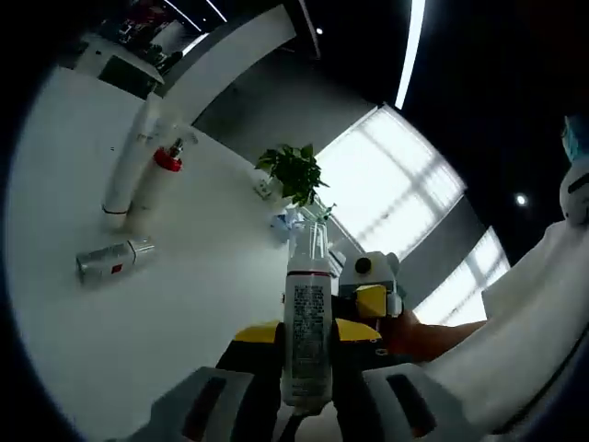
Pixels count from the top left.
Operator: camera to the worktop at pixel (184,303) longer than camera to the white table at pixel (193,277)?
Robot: no
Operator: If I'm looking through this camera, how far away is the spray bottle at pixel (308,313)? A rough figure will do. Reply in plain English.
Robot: Close to 10 centimeters.
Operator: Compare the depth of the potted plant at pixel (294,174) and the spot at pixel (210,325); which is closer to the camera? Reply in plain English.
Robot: I'd say the spot at pixel (210,325).
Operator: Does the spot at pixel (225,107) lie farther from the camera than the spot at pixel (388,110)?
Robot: yes
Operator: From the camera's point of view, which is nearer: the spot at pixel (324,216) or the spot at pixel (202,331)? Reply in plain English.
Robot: Pretty sure it's the spot at pixel (202,331).
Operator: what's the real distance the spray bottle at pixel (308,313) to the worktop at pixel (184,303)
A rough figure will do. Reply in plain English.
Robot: It's about 21 centimeters.
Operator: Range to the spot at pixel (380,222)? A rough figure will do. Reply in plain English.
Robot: Estimated at 228 centimeters.
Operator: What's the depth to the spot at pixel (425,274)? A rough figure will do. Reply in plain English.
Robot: The depth is 209 centimeters.
